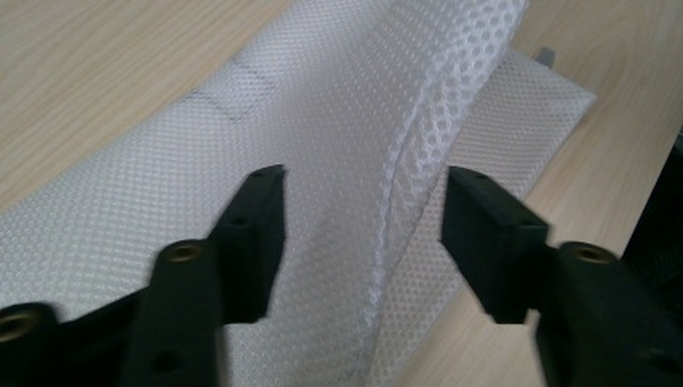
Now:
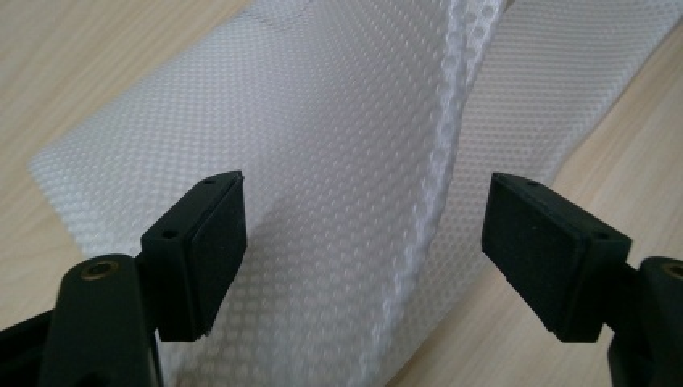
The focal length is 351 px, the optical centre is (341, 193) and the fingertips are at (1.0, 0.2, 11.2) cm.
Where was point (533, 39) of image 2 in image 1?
[460, 135]
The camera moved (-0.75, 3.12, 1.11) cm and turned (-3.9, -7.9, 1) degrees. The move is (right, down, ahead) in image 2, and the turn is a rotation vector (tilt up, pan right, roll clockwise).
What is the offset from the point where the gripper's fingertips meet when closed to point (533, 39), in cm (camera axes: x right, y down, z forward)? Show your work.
Same point in image 1: (460, 135)
Lens distortion: small
With the camera's turn undone = (460, 135) rotated by (3.9, 7.9, -1) degrees = (518, 103)
Disparity in y = 103 - 39 = 64 px
Pixels from centre = 103 - 193 = -90 px
Depth = (focal length · move down - pixels from centre · move ahead) / disparity = (351 · 3.12 - (-90) · 1.11) / 64 = (1095.12 - (-99.9)) / 64 = 1195.02 / 64 = 18.7 cm
Right of the camera ≈ 10.3 cm
Down from the camera ≈ -8.4 cm
From the fingertips = (right, down, depth) - fingertips = (10.3, -8.4, 18.7) - (1.0, 0.2, 11.2) = (9.3, -8.6, 7.5) cm
Between the fingers? no
